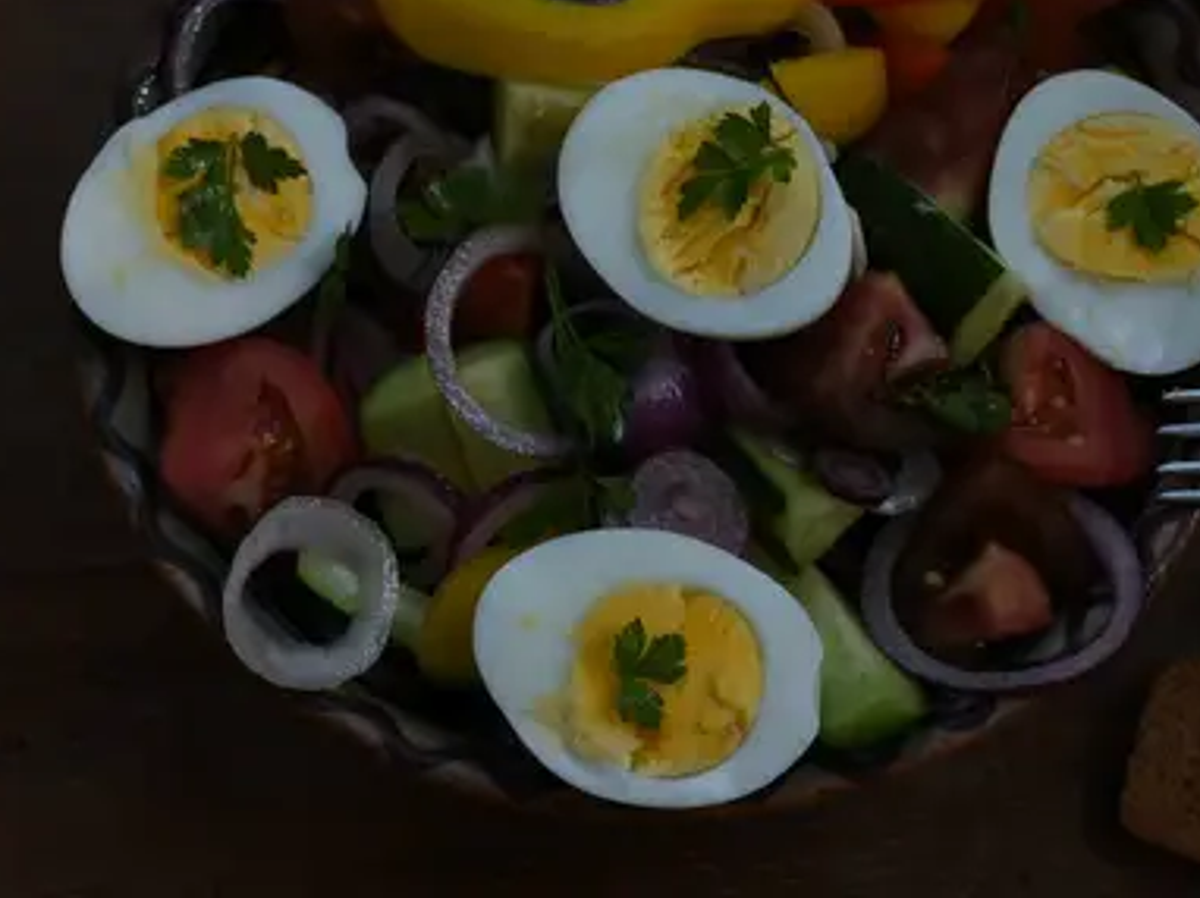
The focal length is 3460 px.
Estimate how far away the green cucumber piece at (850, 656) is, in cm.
63.5
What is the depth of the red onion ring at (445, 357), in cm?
63.9
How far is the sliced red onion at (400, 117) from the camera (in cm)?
67.1
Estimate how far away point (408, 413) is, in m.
0.651
